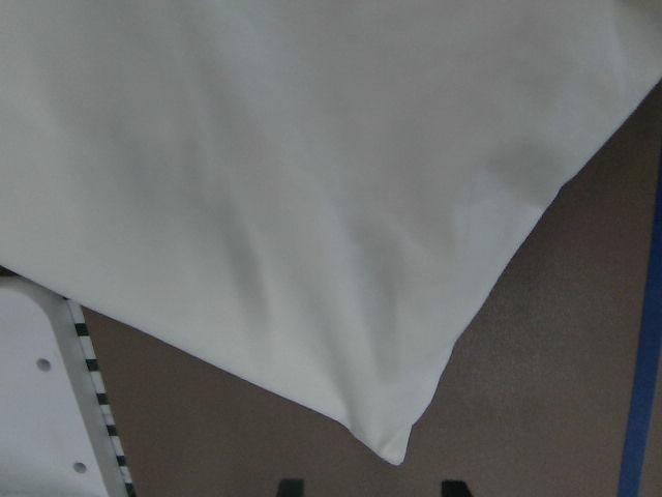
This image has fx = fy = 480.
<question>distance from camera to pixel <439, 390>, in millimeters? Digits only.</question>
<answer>234</answer>
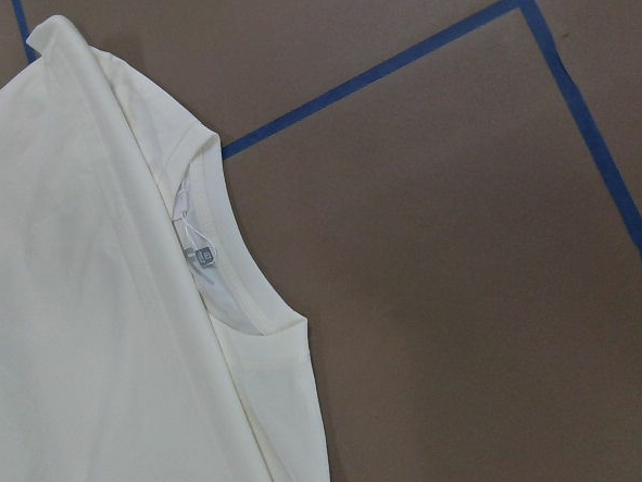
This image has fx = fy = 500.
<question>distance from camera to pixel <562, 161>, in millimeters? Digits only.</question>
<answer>316</answer>
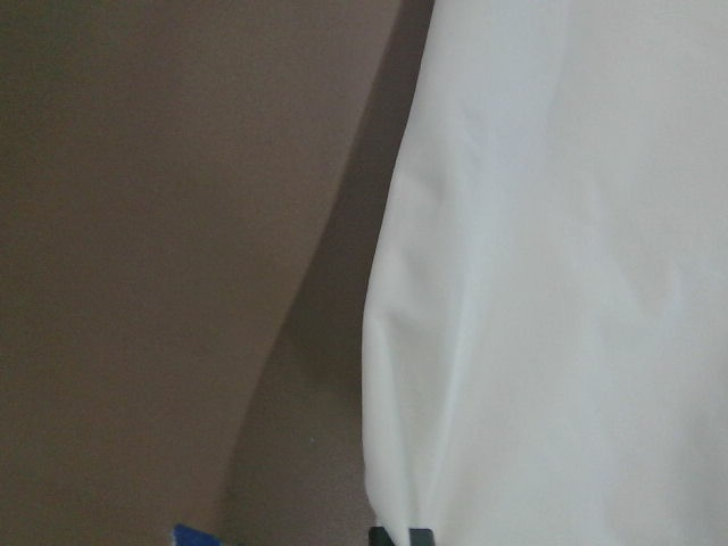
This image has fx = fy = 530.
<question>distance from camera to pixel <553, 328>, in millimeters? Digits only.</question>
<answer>219</answer>
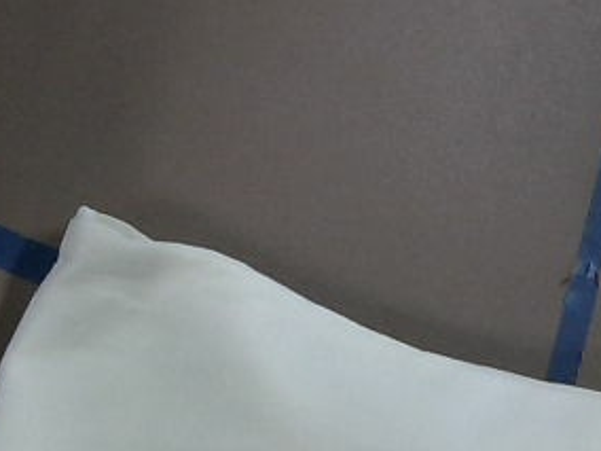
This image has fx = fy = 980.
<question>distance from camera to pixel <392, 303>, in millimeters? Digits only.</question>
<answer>282</answer>
